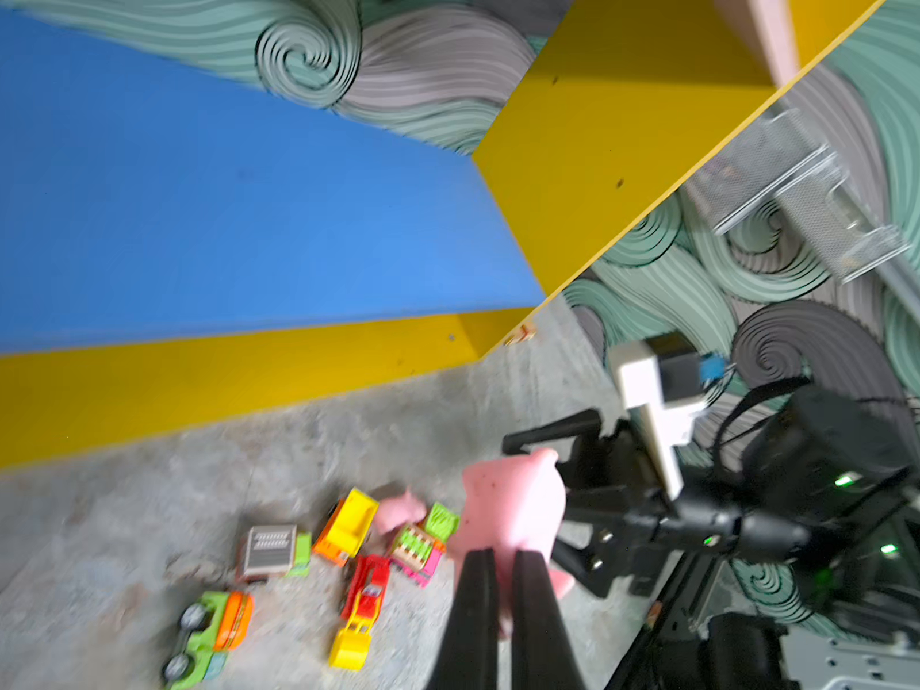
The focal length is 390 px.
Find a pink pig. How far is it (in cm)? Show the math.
Position in the image: (513, 513)
Opposite edges: (459, 526), (552, 547)
Size in pixels = √((552 − 459)² + (547 − 526)²) = 95 px
Physical size ≈ 2.5 cm
Depth = focal length × physical size ÷ size in pixels = 390 × 2.5 ÷ 95 = 10.3 cm
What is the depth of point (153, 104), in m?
0.241
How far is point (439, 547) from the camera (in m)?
0.345
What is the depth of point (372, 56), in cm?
50.7
